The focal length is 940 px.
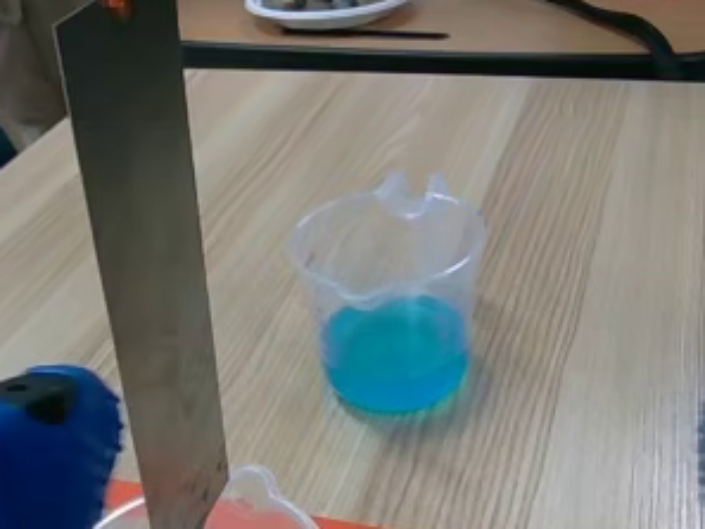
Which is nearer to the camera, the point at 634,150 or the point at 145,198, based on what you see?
the point at 145,198

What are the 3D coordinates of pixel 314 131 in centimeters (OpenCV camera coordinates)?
(-3.1, -10.5, 76.8)

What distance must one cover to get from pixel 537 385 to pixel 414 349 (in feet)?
0.261

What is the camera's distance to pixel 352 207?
48.6 cm

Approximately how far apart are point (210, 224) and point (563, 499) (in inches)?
13.38

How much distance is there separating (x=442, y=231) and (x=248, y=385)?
132mm

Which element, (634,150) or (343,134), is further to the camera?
(343,134)

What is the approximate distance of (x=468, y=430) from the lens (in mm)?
453

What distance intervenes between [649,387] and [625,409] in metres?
0.022

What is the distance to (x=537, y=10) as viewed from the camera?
3.109 ft

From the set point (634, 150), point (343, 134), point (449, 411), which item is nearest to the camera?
point (449, 411)

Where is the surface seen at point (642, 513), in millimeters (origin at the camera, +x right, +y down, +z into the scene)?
(126, 108, 398)

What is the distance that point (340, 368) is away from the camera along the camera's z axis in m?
0.459

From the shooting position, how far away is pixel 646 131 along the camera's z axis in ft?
2.351

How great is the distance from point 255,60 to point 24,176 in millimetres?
282

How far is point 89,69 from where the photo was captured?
168 millimetres

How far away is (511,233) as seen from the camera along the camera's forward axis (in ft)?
1.999

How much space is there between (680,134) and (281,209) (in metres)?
0.301

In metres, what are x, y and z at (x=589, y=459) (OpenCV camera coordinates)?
(0.110, 0.091, 0.430)

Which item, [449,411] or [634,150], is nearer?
[449,411]

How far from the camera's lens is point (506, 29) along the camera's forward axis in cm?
91.0

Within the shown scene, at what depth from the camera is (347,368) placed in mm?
456

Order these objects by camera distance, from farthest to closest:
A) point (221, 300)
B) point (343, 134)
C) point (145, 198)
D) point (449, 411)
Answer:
point (343, 134), point (221, 300), point (449, 411), point (145, 198)
